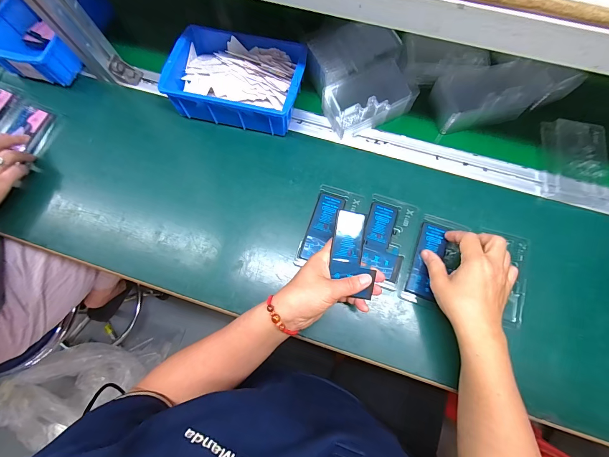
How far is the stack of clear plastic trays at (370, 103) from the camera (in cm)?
47.2
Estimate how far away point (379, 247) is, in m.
0.421
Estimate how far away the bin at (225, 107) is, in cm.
48.0
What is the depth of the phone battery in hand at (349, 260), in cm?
36.7
